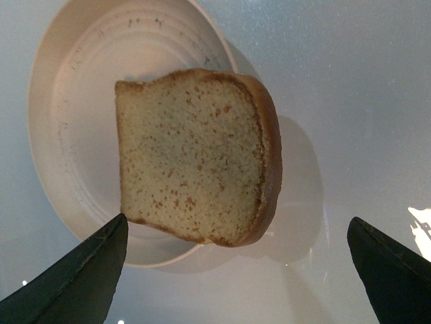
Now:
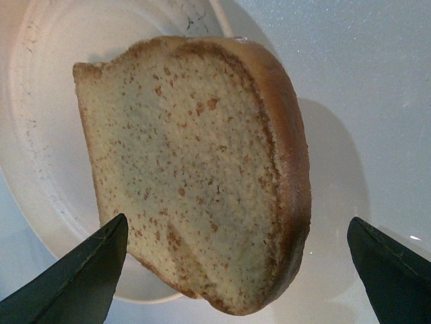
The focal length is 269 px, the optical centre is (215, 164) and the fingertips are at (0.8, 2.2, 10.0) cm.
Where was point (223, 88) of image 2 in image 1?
[234, 100]
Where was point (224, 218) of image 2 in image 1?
[229, 179]
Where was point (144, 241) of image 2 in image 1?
[164, 210]
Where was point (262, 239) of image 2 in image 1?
[253, 188]
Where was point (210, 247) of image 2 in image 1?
[218, 201]
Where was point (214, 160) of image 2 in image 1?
[225, 143]
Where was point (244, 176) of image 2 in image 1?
[244, 151]
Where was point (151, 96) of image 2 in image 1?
[182, 105]
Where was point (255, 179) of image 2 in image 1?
[250, 152]
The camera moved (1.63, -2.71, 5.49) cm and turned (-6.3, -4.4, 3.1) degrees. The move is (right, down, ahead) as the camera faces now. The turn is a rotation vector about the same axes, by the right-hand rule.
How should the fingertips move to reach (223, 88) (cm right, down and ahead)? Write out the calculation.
Match in image 1: (234, 100)
Lens distortion: small
With the camera's turn undone = (234, 100) rotated by (6.3, 4.4, -3.1) degrees = (251, 66)
Disparity in x = 251 − 223 = 28 px
Pixels from centre = 251 − 215 = 36 px
Depth = (focal length × move right − pixels from centre × move ahead) ÷ disparity = (269 × 1.63 − 36 × 5.49) ÷ 28 = (438.47 − 197.64) ÷ 28 = 240.83 ÷ 28 = 8.6 cm
Right of the camera = (x − centre x) × depth ÷ focal length = (223 − 215) × 8.6 ÷ 269 = 0.3 cm
Down from the camera = (y − centre y) × depth ÷ focal length = (88 − 164) × 8.6 ÷ 269 = -2.4 cm
From the fingertips = (right, down, depth) − fingertips = (0.3, -2.4, 8.6) − (0.8, 2.2, 10.0) = (-0.5, -4.6, -1.4) cm
Is that point where the fingertips would close? no
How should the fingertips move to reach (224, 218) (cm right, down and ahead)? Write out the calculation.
Match in image 1: (229, 179)
Lens distortion: small
With the camera's turn undone = (229, 179) rotated by (6.3, 4.4, -3.1) degrees = (250, 148)
Disparity in y = 148 − 218 = -70 px
Pixels from centre = 148 − 164 = -16 px
Depth = (focal length × move down − pixels from centre × move ahead) ÷ disparity = (269 × (-2.71) − (-16) × 5.49) ÷ (-70) = (-728.99 − (-87.84)) ÷ (-70) = -641.15 ÷ (-70) = 9.2 cm
Right of the camera = (x − centre x) × depth ÷ focal length = (224 − 215) × 9.2 ÷ 269 = 0.3 cm
Down from the camera = (y − centre y) × depth ÷ focal length = (218 − 164) × 9.2 ÷ 269 = 1.8 cm
From the fingertips = (right, down, depth) − fingertips = (0.3, 1.8, 9.2) − (0.8, 2.2, 10.0) = (-0.5, -0.4, -0.8) cm
Is that point where the fingertips would close? yes
